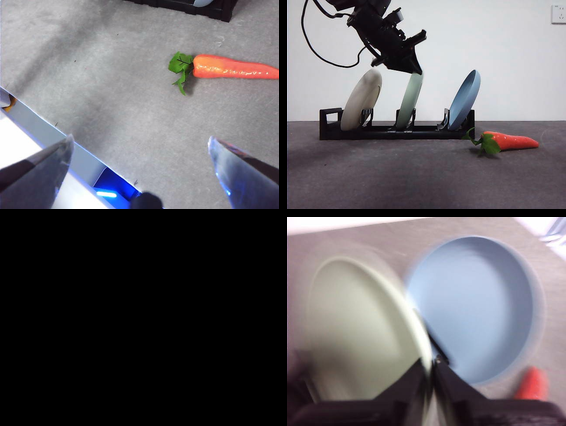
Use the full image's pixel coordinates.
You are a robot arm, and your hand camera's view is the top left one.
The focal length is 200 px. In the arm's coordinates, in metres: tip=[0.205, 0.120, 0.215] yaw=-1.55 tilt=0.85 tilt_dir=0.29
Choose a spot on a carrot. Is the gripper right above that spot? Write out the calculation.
Carrot: pixel (235, 69)
Where the gripper would land: (177, 174)
Gap right in the picture ≈ 0.106 m
Gap up in the picture ≈ 0.154 m
Picture right, in the arm's axes = (cos(yaw), sin(yaw)) = (cos(-1.55), sin(-1.55)) = (0.021, -1.000)
Picture up, in the arm's axes = (-sin(yaw), cos(yaw)) = (1.000, 0.021)
Move = gap right · picture right + gap up · picture up = 0.106 · (0.021, -1.000) + 0.154 · (1.000, 0.021) = (0.156, -0.103) m
New position = tip + move = (0.205, 0.120) + (0.156, -0.103) = (0.361, 0.017) m
Distance to move = √(0.156² + (-0.103)²) = 0.187 m
Lined up (within 0.02 m)? 0.187 ≥ 0.02, so no
